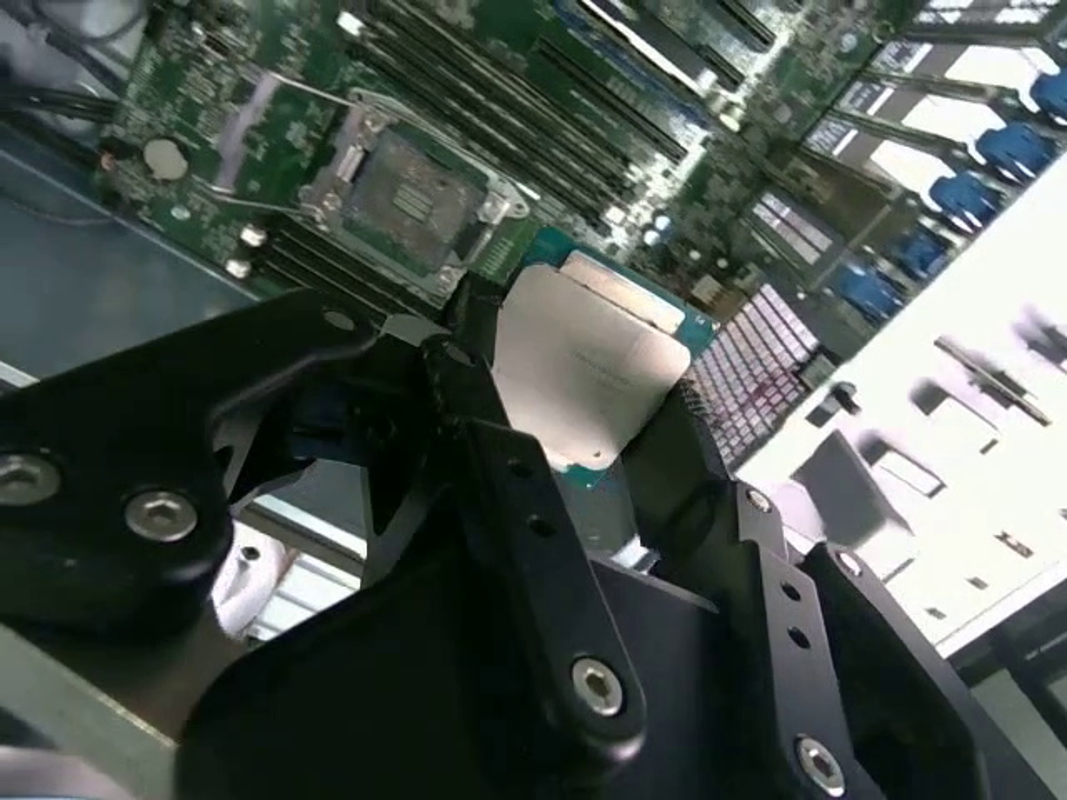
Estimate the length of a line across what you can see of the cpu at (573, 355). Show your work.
Actual size ≈ 4.4 cm
Edges: (502, 300), (651, 415)
Apparent size = √((651 − 502)² + (415 − 300)²) = 188 px
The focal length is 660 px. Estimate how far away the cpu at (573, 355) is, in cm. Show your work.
Distance from the camera = focal length × actual size ÷ apparent size = 660 × 4.4 ÷ 188 = 15.4 cm
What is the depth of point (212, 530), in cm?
6.4
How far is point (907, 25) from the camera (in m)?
0.298
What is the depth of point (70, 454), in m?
0.064
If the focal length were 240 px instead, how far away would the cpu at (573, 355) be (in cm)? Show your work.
Distance from the camera = focal length × actual size ÷ apparent size = 240 × 4.4 ÷ 188 = 5.6 cm
